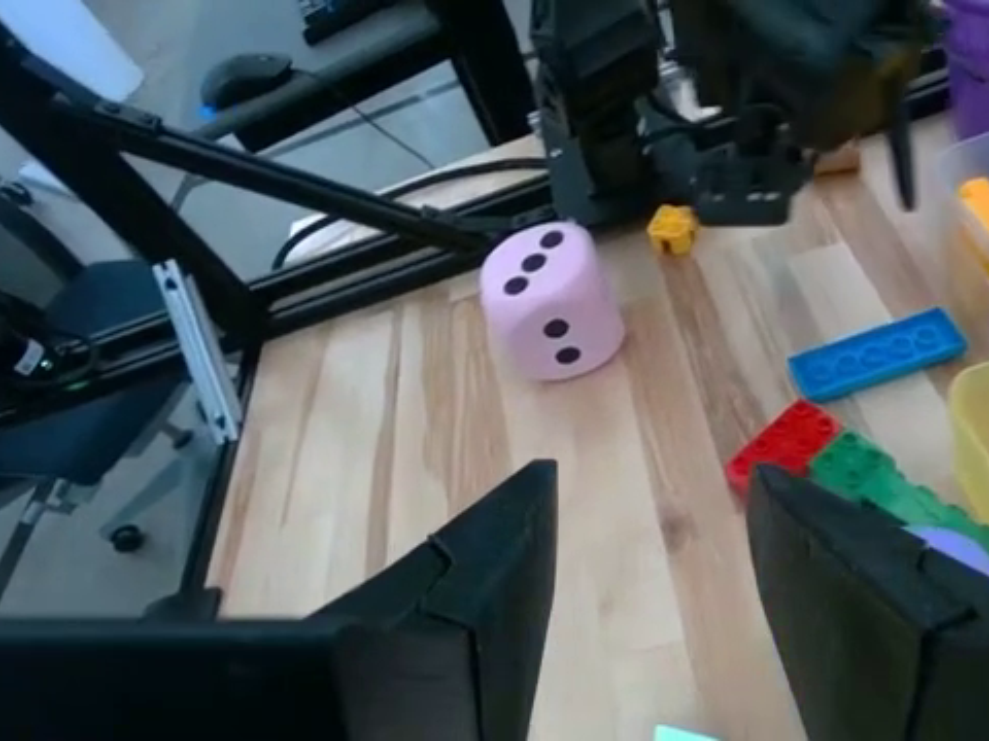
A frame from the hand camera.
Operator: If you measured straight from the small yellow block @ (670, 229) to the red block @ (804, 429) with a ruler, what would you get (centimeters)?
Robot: about 20.3 centimeters
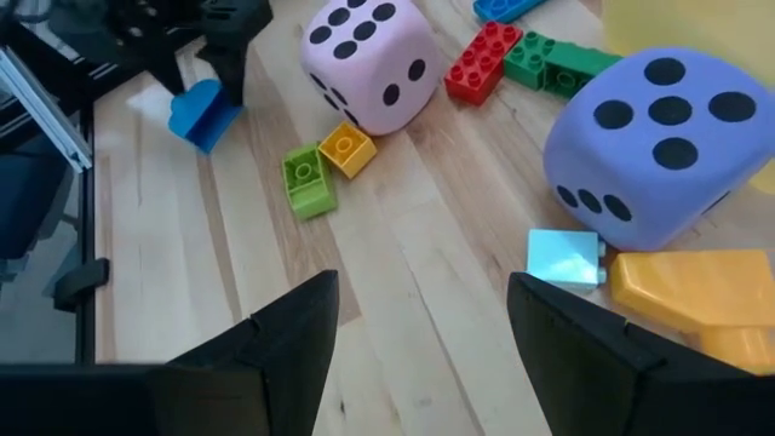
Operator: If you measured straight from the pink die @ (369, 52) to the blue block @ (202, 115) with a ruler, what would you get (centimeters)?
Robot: about 19.2 centimeters
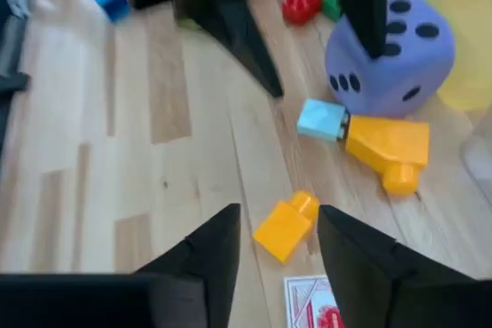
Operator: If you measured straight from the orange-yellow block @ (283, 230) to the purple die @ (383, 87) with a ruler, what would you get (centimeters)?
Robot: about 13.5 centimeters
